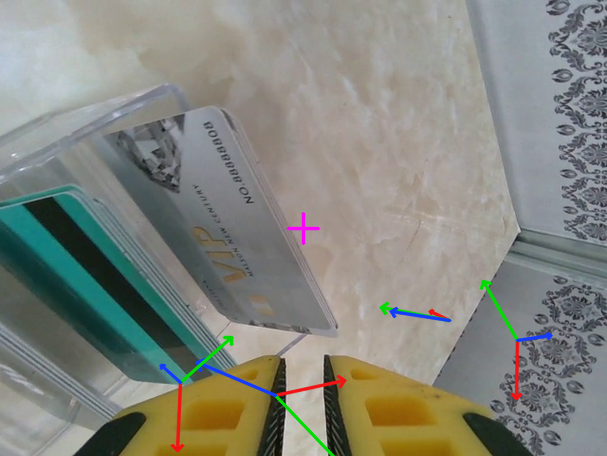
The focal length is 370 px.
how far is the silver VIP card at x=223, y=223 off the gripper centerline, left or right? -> 2.5 cm left, roughly.
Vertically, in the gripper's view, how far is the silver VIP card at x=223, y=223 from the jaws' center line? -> Estimate: 2.5 cm up.
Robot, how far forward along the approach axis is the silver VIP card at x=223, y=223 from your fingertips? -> 3.5 cm forward.
